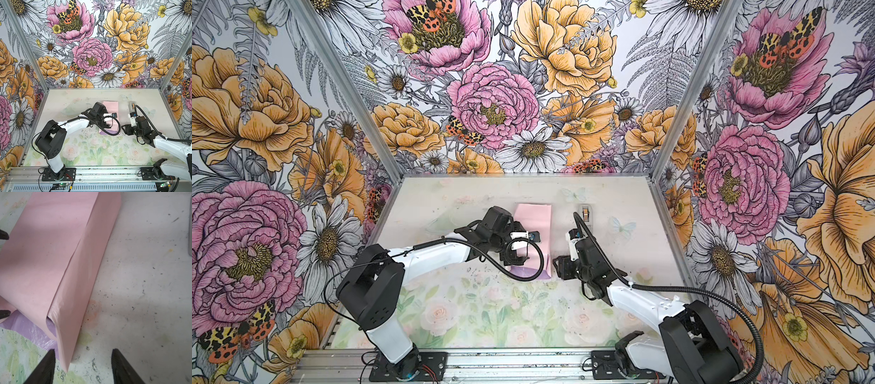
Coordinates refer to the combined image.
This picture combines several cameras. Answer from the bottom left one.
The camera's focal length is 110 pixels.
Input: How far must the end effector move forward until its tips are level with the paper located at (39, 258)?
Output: 7.4cm
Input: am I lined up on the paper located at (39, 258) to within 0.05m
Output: nope
